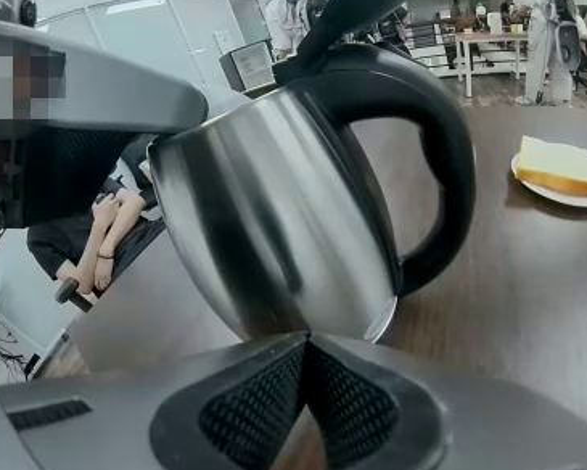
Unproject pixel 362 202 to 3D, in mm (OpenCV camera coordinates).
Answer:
(36, -17, 121)

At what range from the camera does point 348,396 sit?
77 mm

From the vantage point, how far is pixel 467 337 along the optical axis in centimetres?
16.7

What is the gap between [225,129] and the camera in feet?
0.32

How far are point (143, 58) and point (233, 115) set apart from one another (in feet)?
11.00

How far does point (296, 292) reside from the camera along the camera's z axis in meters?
0.12

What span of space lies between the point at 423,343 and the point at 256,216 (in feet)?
0.58

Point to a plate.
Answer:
(552,195)

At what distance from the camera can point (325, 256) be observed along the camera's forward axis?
11.8 centimetres

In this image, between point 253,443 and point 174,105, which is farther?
point 174,105

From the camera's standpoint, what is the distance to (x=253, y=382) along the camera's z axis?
75mm

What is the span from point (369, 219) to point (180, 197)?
95mm

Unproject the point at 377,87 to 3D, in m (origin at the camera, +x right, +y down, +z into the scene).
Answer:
(0.041, -0.074, 0.106)

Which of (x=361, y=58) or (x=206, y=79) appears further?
(x=206, y=79)

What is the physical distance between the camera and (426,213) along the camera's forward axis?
11.29 inches

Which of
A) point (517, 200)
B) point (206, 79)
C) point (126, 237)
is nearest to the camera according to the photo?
point (517, 200)

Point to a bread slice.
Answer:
(566, 164)

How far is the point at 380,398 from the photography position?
2.50 inches

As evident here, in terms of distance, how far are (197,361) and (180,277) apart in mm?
319
